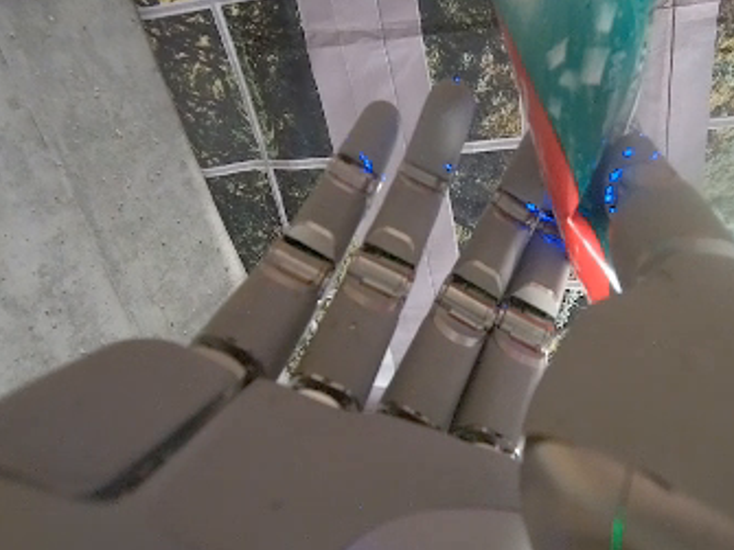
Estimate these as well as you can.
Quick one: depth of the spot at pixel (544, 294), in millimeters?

122 mm

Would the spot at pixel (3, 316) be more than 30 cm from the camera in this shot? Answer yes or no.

Yes

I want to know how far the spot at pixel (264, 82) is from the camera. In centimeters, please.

70.9 cm

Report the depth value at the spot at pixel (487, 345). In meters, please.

0.118 m

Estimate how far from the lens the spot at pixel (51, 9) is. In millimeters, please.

641 mm

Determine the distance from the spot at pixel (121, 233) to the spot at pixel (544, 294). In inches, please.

27.1 in

